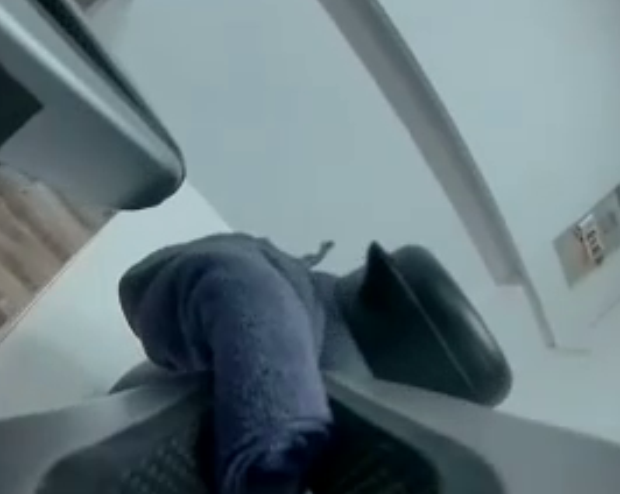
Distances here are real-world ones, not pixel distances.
Please give distance of point (141, 59) from point (364, 26). Roughly is fine. about 1.0 m
depth of point (544, 248)
Roughly is fine. about 1.8 m
Give an estimate of the distance between point (245, 143) and point (544, 248). Roughly is fine. about 1.6 m
Which is the more faraway one, point (346, 22) or point (390, 234)? point (390, 234)
Estimate the camera's range to point (399, 115). Roughly is fine. about 1.5 m
Point (245, 143) — depth? Roughly is fine. about 1.5 m
What's the z-distance of point (141, 59) from the camera? Roughly is fine. about 1.3 m
Depth to point (364, 26), please. Roughly is fine. about 1.3 m
